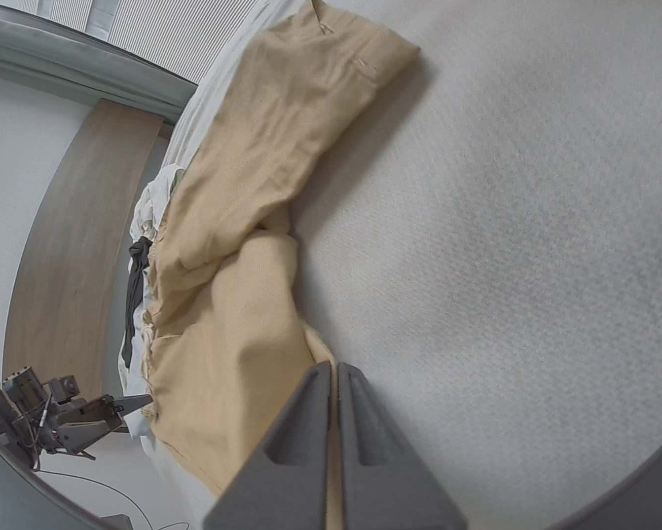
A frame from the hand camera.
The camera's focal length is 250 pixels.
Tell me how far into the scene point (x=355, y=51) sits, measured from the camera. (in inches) Approximately 3.1 inches.
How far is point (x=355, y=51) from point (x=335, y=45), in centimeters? Approximately 1.8 centimeters.
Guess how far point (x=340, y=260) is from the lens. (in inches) Approximately 4.2 inches.
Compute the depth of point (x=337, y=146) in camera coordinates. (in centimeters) Approximately 11.7 centimeters.
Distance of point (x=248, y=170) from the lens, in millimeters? Approximately 130 millimeters.
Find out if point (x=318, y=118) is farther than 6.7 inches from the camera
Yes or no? No.
